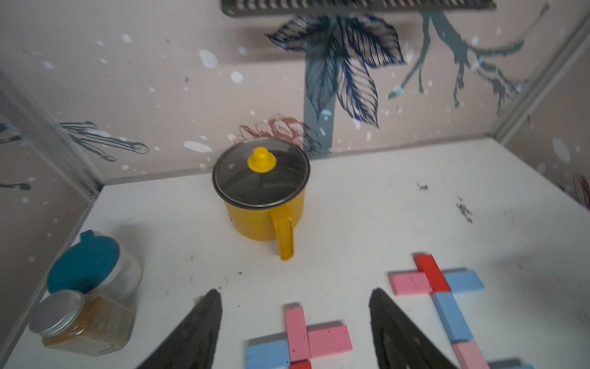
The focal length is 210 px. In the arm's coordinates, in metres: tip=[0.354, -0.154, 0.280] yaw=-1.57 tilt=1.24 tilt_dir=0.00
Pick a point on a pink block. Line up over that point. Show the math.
Pink block: pixel (328, 341)
Where the gripper would land: (291, 362)
Offset right in the image: about 0.054 m
Offset up in the image: about 0.022 m
Image right, in the arm's axes = (cos(yaw), sin(yaw)) = (cos(-1.57), sin(-1.57)) = (0.001, -1.000)
Image up, in the arm's axes = (-sin(yaw), cos(yaw)) = (1.000, 0.001)
Move = offset right * image right + offset up * image up = 0.054 * (0.001, -1.000) + 0.022 * (1.000, 0.001) = (0.022, -0.054) m
New position = tip + move = (0.354, -0.154) + (0.022, -0.054) = (0.376, -0.208) m
Distance to move = sqrt(0.022^2 + (-0.054)^2) = 0.058 m
Lined up to begin with (within 0.02 m)? 0.058 >= 0.02, so no
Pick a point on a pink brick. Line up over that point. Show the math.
Pink brick: pixel (464, 352)
Where the gripper would land: (291, 362)
Offset right in the image: about 0.242 m
Offset up in the image: about 0.010 m
Image right, in the arm's axes = (cos(yaw), sin(yaw)) = (cos(-1.57), sin(-1.57)) = (0.001, -1.000)
Image up, in the arm's axes = (-sin(yaw), cos(yaw)) = (1.000, 0.001)
Move = offset right * image right + offset up * image up = 0.242 * (0.001, -1.000) + 0.010 * (1.000, 0.001) = (0.010, -0.242) m
New position = tip + move = (0.354, -0.154) + (0.010, -0.242) = (0.364, -0.396) m
Distance to move = sqrt(0.010^2 + (-0.242)^2) = 0.242 m
Lined up to begin with (within 0.02 m)? 0.242 >= 0.02, so no
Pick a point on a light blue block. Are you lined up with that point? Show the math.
Light blue block: pixel (464, 281)
Where the gripper would land: (291, 362)
Offset right in the image: about 0.294 m
Offset up in the image: about 0.100 m
Image right, in the arm's axes = (cos(yaw), sin(yaw)) = (cos(-1.57), sin(-1.57)) = (0.001, -1.000)
Image up, in the arm's axes = (-sin(yaw), cos(yaw)) = (1.000, 0.001)
Move = offset right * image right + offset up * image up = 0.294 * (0.001, -1.000) + 0.100 * (1.000, 0.001) = (0.100, -0.294) m
New position = tip + move = (0.354, -0.154) + (0.100, -0.294) = (0.454, -0.448) m
Distance to move = sqrt(0.100^2 + (-0.294)^2) = 0.311 m
Lined up (within 0.02 m)? 0.311 >= 0.02, so no
